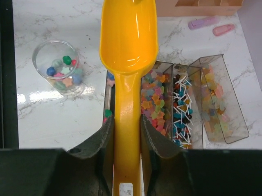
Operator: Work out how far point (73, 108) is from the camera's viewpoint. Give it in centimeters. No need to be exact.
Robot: ~39cm.
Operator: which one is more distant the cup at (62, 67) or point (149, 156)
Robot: The cup at (62, 67).
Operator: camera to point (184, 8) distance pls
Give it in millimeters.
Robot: ~471mm.
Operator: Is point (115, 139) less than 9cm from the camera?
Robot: No.
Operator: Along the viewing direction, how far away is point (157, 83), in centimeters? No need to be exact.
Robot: ~43cm.
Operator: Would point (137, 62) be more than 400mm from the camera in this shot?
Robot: No.
